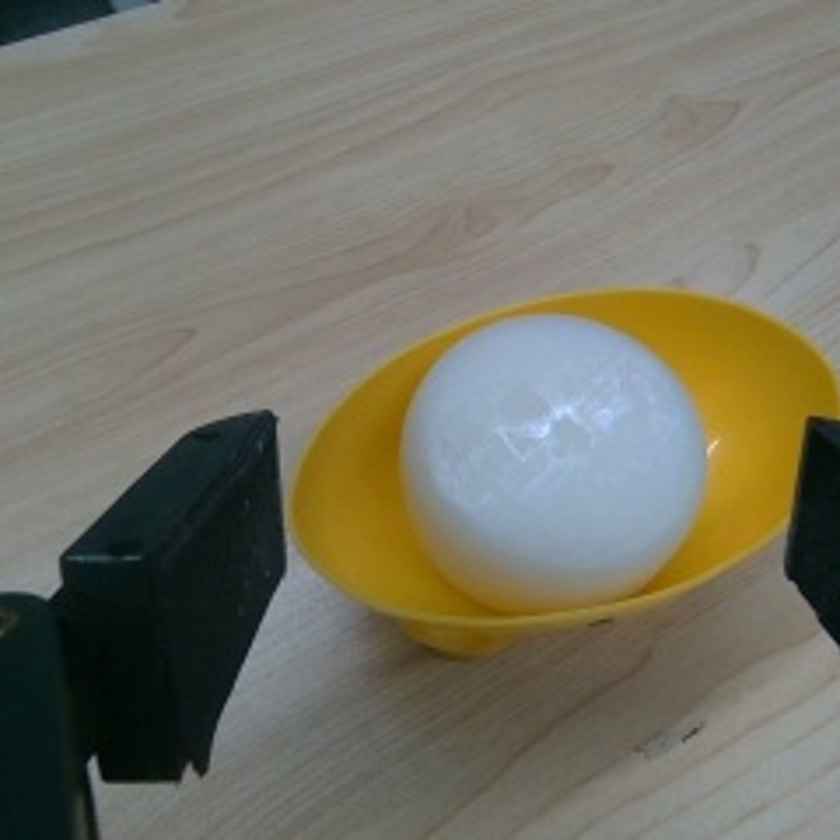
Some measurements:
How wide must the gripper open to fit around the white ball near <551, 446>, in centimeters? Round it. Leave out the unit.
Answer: 6
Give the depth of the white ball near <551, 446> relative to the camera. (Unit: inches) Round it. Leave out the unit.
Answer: 6
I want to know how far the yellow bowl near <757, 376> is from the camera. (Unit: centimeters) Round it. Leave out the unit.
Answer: 19
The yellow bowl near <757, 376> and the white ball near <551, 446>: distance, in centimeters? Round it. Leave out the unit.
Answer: 7
